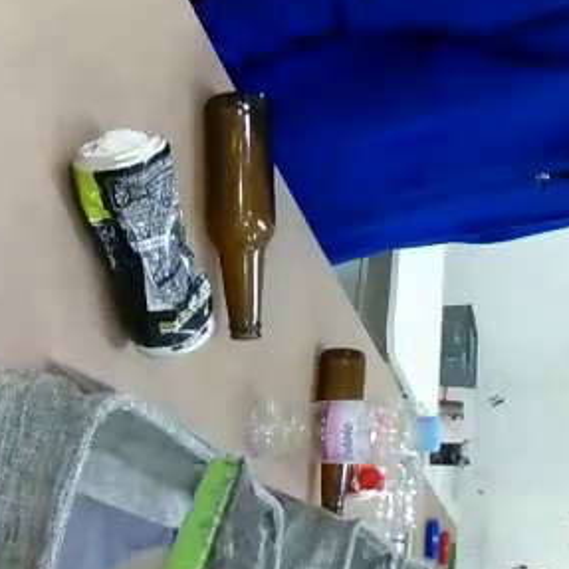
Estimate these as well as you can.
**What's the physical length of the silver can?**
The estimate for the length of the silver can is 5.3 inches.

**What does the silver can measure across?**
The estimated width of the silver can is 2.1 inches.

